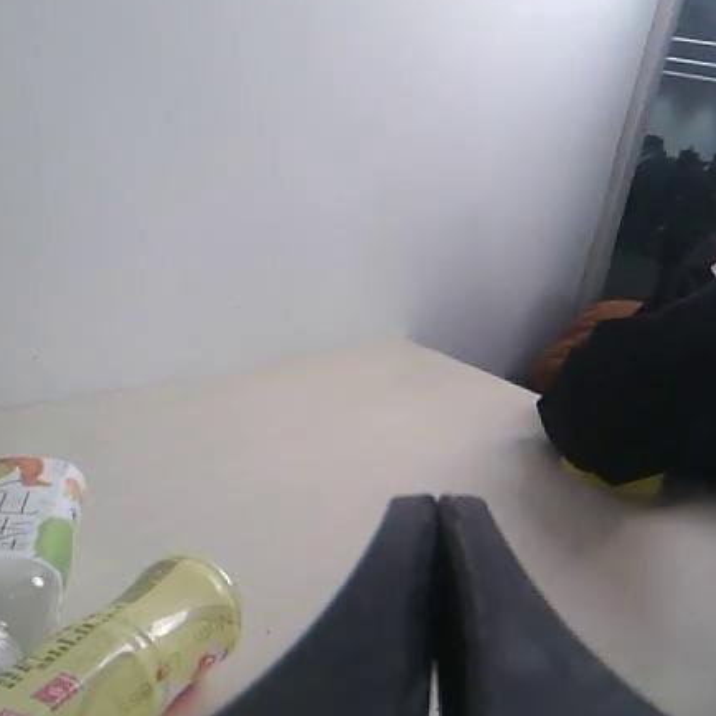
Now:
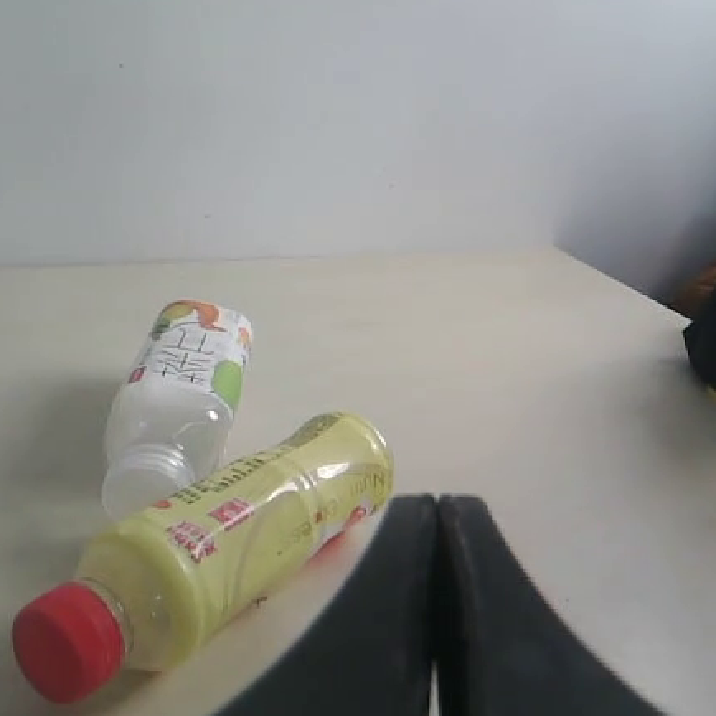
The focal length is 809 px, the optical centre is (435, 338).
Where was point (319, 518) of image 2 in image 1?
[160, 676]
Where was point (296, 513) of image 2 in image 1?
[133, 676]
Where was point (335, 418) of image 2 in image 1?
[174, 562]
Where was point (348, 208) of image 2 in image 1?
[190, 331]
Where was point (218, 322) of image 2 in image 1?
[43, 476]
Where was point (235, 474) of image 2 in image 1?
[61, 645]
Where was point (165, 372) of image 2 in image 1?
out of view
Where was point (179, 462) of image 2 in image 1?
[1, 641]
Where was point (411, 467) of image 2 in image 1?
[264, 599]
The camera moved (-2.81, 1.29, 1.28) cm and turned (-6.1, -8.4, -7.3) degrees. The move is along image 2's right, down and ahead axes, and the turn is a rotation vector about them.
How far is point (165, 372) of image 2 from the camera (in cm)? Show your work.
Match in image 1: out of view, so can't triangulate
Estimated depth ~ 43.7 cm
